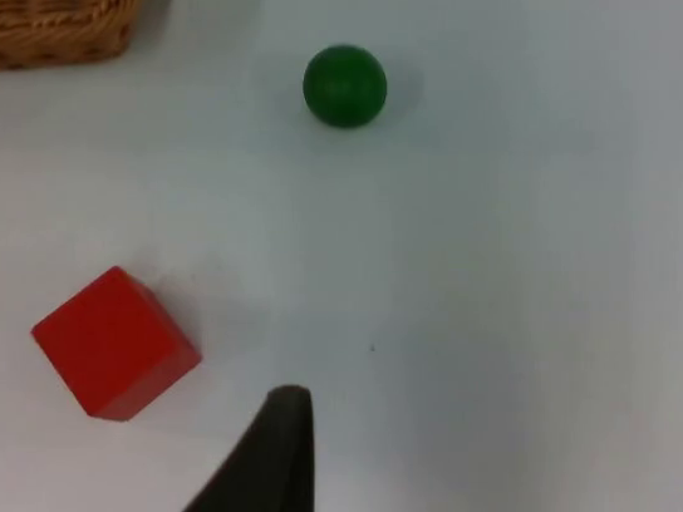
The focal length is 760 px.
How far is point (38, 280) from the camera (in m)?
0.393
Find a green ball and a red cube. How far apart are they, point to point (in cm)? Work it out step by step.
Green ball: at (345, 79), depth ~ 38.5 cm
Red cube: at (112, 341), depth ~ 33.4 cm
Difference across the image ~ 16.1 cm
Depth difference = 38.5 - 33.4 = 5.1 cm
Total distance = sqrt(difference across the image**2 + depth difference**2) = sqrt(16.1**2 + 5.1**2) = 16.9 cm
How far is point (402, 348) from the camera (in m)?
0.378
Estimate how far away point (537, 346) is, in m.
0.377
